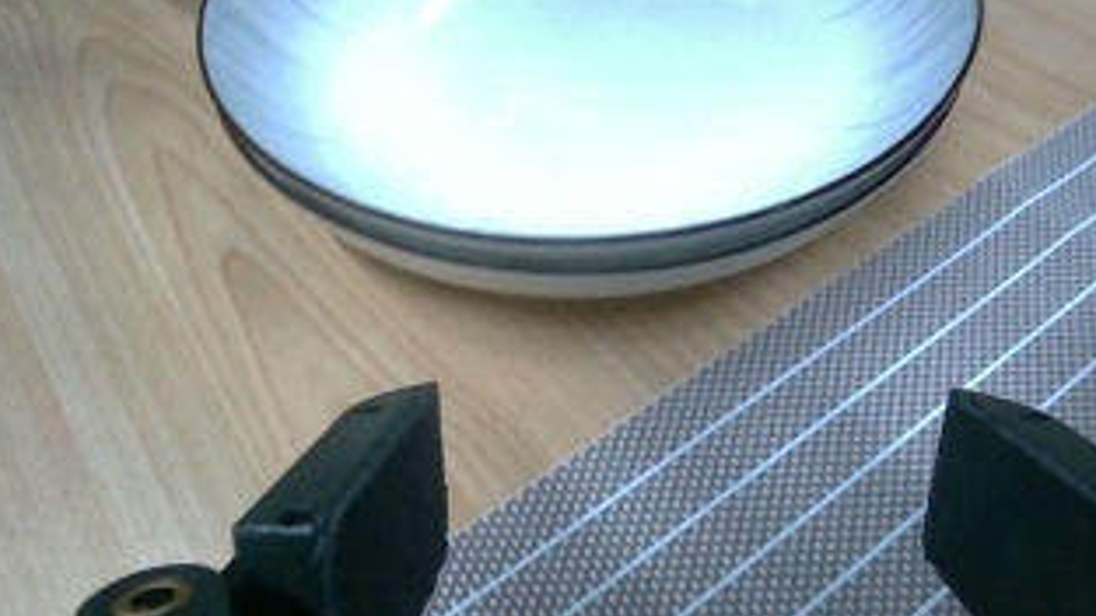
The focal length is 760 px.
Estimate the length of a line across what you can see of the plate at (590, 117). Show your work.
Real size ≈ 13.4 cm
Edge pixels: (236, 141), (926, 141)
Size in pixels = 926 - 236 = 690 px
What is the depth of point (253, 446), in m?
0.16
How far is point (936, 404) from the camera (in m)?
0.16
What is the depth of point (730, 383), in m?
0.16
